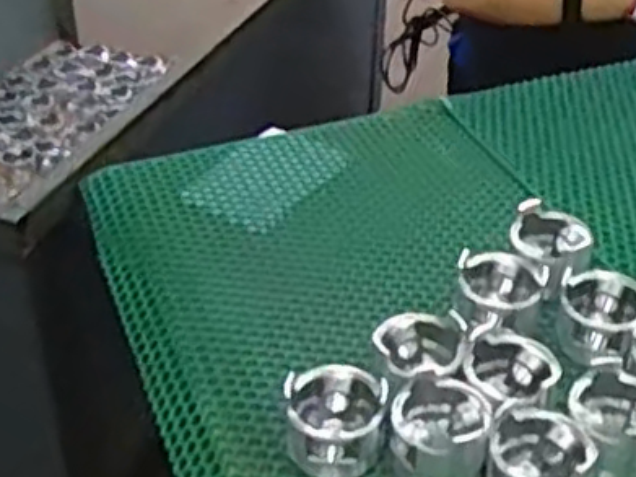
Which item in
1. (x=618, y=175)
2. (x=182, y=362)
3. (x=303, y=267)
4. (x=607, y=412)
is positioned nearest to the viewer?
(x=607, y=412)

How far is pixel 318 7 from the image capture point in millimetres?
1442

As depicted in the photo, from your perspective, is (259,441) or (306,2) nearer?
(259,441)

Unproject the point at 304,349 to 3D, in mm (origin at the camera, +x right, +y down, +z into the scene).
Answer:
(-10, 82, 759)

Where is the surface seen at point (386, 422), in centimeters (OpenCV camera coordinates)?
(4.5, 12.0, 66.6)

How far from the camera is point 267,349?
75.8 cm

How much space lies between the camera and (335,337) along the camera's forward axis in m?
0.773

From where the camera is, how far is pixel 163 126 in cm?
104.0

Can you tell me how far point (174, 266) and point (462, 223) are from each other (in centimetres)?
25.6

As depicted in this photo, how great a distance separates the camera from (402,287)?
0.826m

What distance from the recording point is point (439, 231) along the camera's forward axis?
2.893ft

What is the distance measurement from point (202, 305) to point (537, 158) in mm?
364

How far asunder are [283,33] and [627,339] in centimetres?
76.5

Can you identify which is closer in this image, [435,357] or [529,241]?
[435,357]

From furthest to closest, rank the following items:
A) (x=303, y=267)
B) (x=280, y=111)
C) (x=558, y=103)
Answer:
1. (x=280, y=111)
2. (x=558, y=103)
3. (x=303, y=267)

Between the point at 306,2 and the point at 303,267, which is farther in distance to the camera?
the point at 306,2

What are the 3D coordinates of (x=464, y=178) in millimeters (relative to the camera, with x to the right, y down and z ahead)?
(137, -56, 936)

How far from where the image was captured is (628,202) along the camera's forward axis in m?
0.903

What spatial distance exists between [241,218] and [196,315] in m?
0.131

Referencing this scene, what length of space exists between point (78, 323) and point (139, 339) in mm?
259

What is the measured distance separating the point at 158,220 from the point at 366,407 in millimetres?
286

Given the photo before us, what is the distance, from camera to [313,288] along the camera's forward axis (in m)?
0.819

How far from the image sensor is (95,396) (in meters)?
1.103
